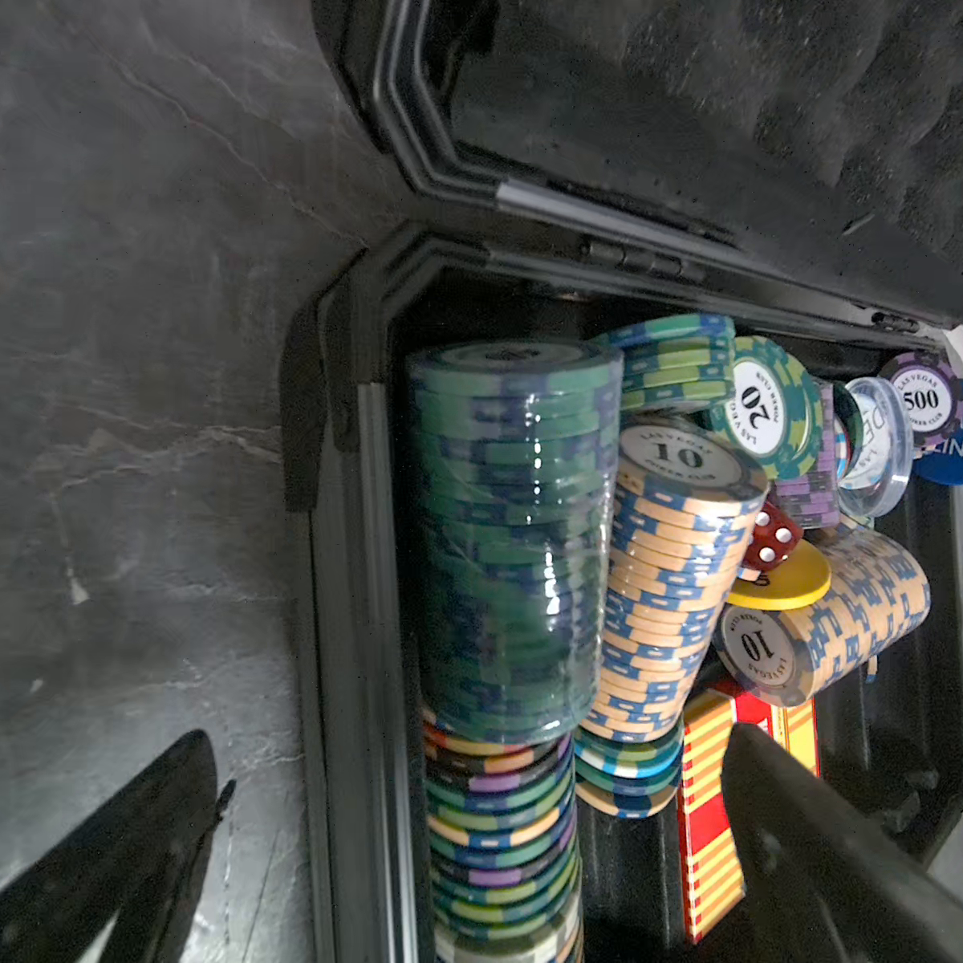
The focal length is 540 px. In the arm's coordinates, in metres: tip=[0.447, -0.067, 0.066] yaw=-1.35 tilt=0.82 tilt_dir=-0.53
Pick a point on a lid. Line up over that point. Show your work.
Lid: pixel (571, 148)
Spot straight below the gripper: (434, 748)
Offset right in the picture ≈ 0.012 m
Offset up in the picture ≈ 0.105 m
Picture right, in the arm's axes = (cos(yaw), sin(yaw)) = (cos(-1.35), sin(-1.35)) = (0.219, -0.976)
Picture up, in the arm's axes = (-sin(yaw), cos(yaw)) = (0.976, 0.219)
Move = offset right × picture right + offset up × picture up = 0.012 × (0.219, -0.976) + 0.105 × (0.976, 0.219) = (0.105, 0.011) m
New position = tip + move = (0.447, -0.067) + (0.105, 0.011) = (0.552, -0.056) m
Length of the move = √(0.105² + 0.011²) = 0.106 m
Lined up before the move (within 0.02 m)? 0.106 ≥ 0.02, so no
